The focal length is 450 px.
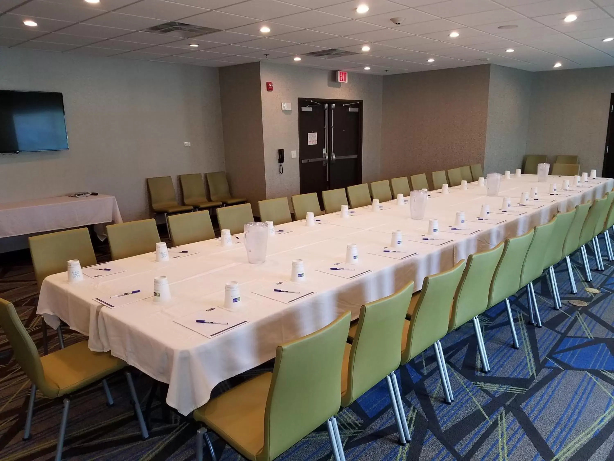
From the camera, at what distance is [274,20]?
5.04 metres

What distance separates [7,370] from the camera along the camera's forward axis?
11.7 ft

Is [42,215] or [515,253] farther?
[42,215]

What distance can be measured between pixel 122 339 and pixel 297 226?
2.42 m

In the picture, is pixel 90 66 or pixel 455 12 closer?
pixel 455 12

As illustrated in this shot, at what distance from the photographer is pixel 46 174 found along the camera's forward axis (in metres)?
6.90

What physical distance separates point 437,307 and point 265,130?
6.28 m

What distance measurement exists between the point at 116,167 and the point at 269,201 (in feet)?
12.4

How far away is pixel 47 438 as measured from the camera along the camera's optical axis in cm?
278

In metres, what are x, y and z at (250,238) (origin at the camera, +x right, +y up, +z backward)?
(-0.41, -0.06, -3.26)

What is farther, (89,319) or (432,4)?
(432,4)

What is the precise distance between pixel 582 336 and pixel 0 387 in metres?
4.75

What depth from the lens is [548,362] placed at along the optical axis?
3.54m

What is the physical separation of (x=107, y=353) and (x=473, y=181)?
317 inches

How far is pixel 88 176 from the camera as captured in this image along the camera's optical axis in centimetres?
737

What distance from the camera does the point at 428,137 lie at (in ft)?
33.8

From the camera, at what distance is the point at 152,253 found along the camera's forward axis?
3.65 metres

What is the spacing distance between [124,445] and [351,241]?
2278 mm

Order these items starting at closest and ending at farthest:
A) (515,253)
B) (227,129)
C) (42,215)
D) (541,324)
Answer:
(515,253)
(541,324)
(42,215)
(227,129)

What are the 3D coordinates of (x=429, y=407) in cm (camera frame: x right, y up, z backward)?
(81, -117, -298)

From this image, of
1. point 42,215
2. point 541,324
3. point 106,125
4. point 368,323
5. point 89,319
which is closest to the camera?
point 368,323

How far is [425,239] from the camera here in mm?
3957

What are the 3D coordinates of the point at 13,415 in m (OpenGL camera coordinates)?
(-1.97, -1.24, -3.01)
